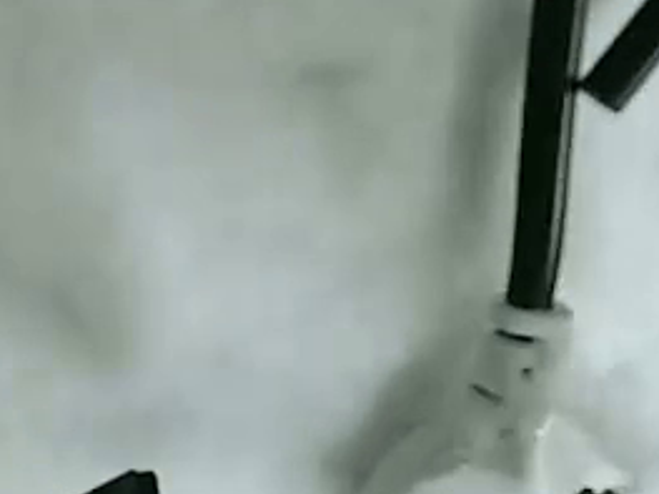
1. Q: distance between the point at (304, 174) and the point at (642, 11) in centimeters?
3.8
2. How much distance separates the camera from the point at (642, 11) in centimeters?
12.4
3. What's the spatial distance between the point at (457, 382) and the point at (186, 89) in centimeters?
4.9
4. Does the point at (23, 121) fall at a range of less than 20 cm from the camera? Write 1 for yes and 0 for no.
1
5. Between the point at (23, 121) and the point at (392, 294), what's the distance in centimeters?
4.7
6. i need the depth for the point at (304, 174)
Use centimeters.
13.0
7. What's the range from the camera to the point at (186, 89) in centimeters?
12.4
